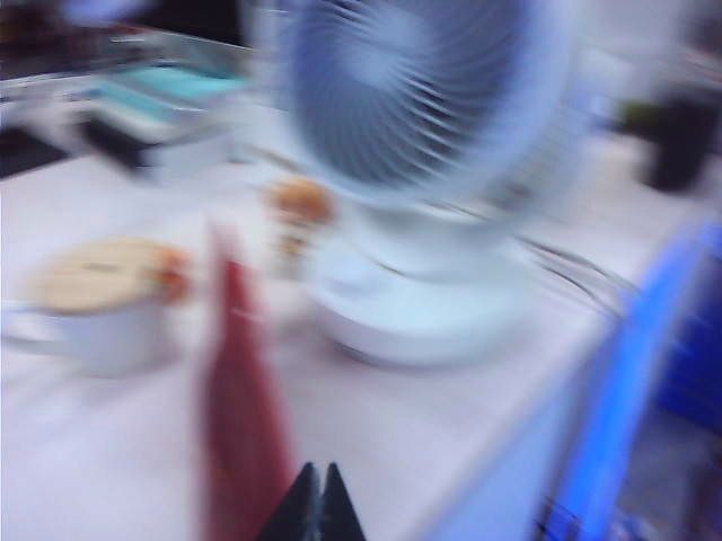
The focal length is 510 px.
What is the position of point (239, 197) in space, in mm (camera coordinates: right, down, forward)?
(-174, -97, 698)

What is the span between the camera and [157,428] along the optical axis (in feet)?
1.219

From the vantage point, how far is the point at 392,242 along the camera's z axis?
17.49 inches

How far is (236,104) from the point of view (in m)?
0.789

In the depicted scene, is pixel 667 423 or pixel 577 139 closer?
pixel 577 139

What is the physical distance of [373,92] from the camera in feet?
1.053

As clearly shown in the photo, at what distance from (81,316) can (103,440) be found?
0.089 meters

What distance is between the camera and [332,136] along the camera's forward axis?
0.346m

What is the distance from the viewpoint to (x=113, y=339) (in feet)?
1.273

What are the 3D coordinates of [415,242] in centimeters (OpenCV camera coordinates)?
(4.1, -2.2, 44.0)

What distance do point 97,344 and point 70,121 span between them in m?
0.775

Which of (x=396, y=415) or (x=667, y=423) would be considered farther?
(x=667, y=423)

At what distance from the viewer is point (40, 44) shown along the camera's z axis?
1.484 m

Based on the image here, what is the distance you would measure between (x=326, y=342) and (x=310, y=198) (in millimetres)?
146

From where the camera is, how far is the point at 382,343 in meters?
0.393

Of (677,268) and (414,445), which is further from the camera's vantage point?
(677,268)

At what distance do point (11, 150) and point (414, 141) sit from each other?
830mm

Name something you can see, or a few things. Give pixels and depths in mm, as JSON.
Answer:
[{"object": "fan", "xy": [417, 148], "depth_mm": 318}]
